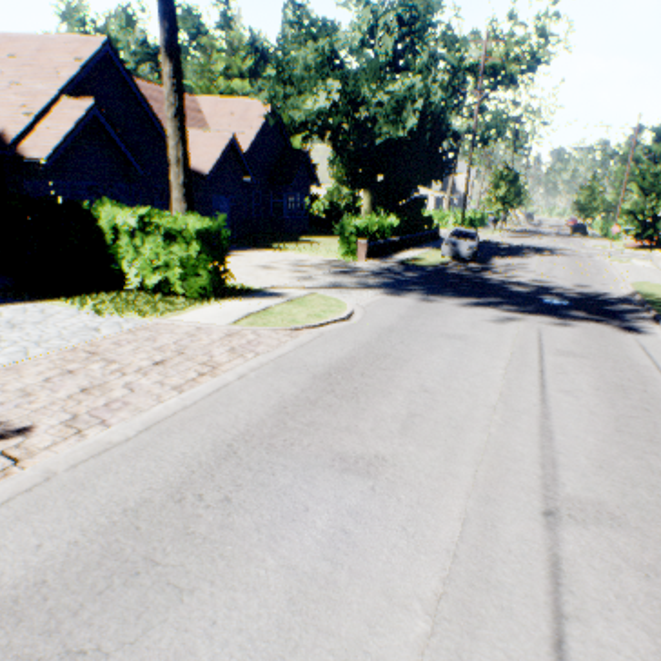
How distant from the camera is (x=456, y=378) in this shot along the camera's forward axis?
36.3 feet

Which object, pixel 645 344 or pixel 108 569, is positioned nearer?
pixel 108 569

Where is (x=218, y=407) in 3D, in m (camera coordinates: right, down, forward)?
(-1.65, 1.21, 8.86)

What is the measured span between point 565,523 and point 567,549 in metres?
0.53

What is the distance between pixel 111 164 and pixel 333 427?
20.5m

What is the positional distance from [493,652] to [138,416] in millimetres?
5855

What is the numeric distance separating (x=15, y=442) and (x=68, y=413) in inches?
38.9

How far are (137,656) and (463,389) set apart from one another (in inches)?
298

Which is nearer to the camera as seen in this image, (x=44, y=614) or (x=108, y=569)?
(x=44, y=614)

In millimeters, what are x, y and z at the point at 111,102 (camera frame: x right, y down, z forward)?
(-8847, -9107, 26597)

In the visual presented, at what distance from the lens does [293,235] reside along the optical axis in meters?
40.1

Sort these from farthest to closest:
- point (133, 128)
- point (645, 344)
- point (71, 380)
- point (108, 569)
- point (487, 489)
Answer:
point (133, 128)
point (645, 344)
point (71, 380)
point (487, 489)
point (108, 569)

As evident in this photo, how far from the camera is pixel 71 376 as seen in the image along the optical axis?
9733 mm

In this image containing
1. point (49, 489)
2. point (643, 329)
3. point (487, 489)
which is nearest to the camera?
point (49, 489)

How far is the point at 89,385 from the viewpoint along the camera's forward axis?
9.29 m

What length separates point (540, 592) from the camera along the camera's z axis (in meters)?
4.81

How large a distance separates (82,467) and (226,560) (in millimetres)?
2524

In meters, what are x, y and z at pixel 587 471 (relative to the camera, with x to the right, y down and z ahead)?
(3.45, 1.89, 7.32)

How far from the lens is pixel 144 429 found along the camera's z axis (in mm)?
7916

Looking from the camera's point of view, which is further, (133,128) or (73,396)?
(133,128)

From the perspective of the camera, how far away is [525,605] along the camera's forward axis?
4.64 meters

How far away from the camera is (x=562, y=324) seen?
17154mm

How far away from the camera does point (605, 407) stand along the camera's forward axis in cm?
986
